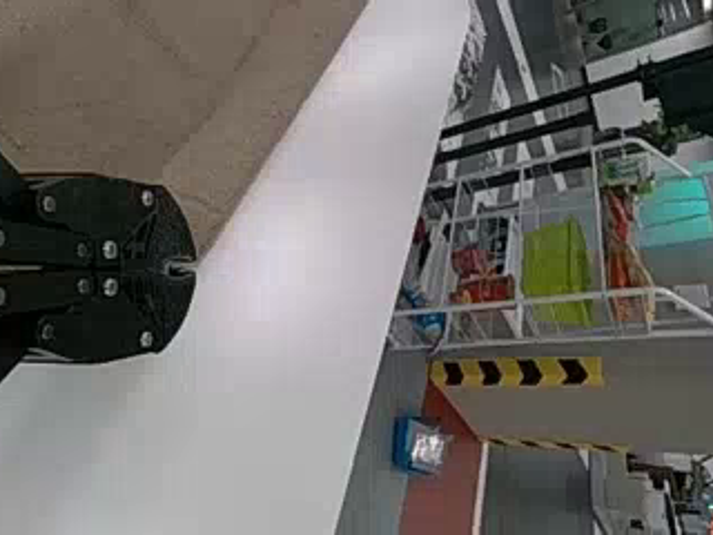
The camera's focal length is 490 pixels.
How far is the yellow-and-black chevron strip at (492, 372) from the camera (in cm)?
231.4
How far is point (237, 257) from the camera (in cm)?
40.1
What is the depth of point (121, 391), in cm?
29.7
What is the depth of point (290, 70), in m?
0.496
